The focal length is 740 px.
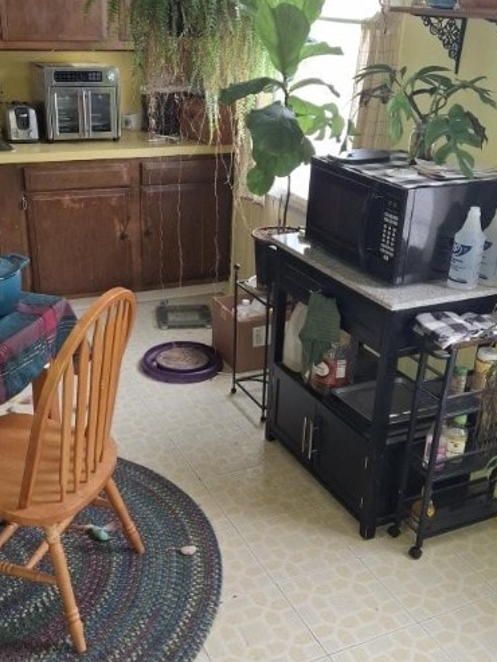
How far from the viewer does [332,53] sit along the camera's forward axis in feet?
8.34

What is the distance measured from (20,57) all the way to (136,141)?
786mm

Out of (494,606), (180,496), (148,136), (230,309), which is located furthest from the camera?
(148,136)

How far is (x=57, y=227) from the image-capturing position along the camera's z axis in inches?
154

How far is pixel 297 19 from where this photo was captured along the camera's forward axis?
8.19ft

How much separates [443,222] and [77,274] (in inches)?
93.2

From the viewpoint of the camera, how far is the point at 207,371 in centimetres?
343

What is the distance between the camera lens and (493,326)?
2089mm

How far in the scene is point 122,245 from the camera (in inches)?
161

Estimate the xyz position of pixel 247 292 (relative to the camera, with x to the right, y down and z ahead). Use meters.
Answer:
(0.00, -0.16, 3.06)

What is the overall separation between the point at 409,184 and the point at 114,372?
100 cm

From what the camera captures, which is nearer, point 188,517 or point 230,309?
point 188,517

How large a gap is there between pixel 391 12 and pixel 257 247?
0.95 meters

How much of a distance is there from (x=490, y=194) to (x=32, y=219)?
2.43m

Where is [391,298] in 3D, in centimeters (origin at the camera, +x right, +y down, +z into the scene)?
(40, -9, 212)

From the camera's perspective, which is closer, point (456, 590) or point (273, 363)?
point (456, 590)

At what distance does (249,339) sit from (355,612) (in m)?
1.53

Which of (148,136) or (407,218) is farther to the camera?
(148,136)

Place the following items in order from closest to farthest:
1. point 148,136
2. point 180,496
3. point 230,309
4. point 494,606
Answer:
point 494,606, point 180,496, point 230,309, point 148,136

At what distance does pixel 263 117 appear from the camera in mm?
2577

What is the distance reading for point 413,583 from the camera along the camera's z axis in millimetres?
2200

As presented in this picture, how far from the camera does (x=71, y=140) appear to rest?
4.01m

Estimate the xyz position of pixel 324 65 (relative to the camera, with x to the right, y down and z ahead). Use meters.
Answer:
(0.33, -1.17, 3.41)
